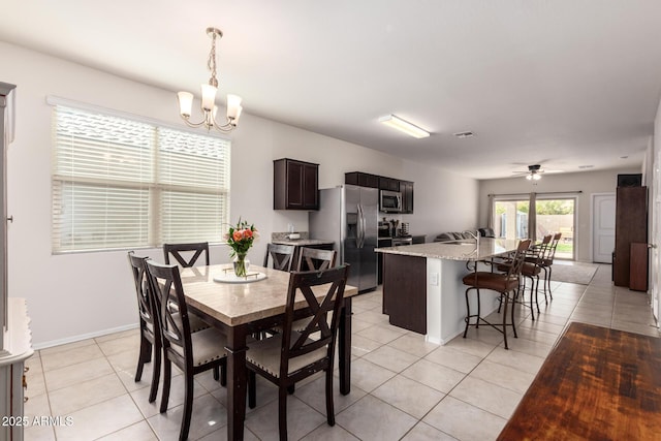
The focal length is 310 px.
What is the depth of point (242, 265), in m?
2.46
